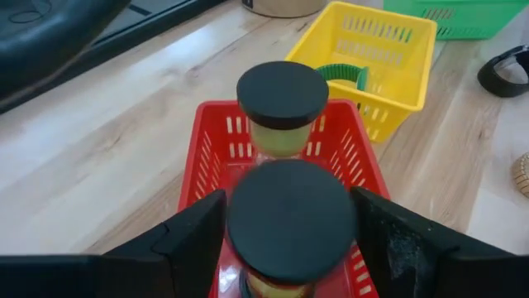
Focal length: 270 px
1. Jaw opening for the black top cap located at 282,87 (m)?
About 0.042 meters, judging by the image.
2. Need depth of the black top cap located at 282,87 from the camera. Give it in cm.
Looks like 12.6 centimeters.
